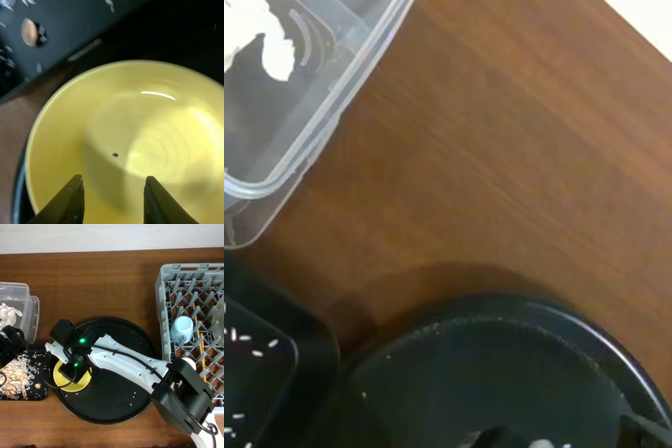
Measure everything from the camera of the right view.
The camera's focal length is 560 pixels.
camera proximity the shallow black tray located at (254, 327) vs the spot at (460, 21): The shallow black tray located at (254, 327)
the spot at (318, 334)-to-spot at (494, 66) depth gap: 166 millimetres
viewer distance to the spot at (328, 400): 292 millimetres
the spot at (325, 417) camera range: 318 millimetres
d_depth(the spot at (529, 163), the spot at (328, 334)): 170 millimetres
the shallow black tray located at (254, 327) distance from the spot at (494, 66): 282 millimetres
